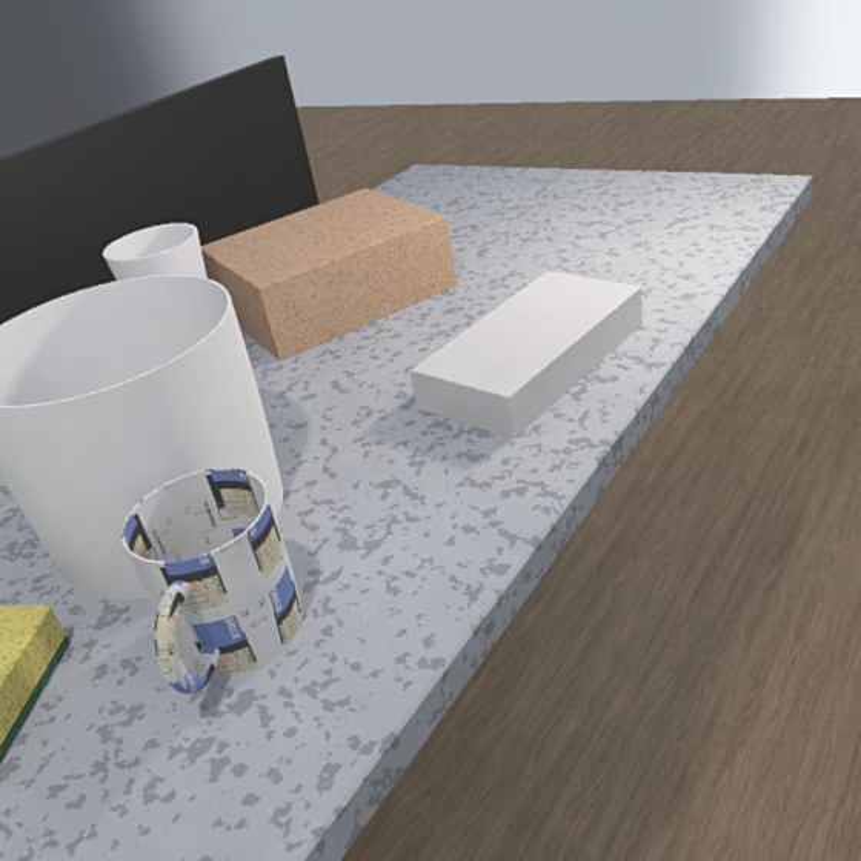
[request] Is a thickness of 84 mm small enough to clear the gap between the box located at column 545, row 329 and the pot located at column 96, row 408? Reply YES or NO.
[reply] YES
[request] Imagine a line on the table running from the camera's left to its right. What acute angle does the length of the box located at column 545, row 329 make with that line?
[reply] 50°
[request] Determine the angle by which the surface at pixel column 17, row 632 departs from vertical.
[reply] 89°
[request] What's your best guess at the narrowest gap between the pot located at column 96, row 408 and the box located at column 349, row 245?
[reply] 137 mm
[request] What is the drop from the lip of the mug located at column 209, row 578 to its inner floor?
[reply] 83 mm
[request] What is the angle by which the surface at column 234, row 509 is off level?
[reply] 89°
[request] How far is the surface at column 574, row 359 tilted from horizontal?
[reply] 90°
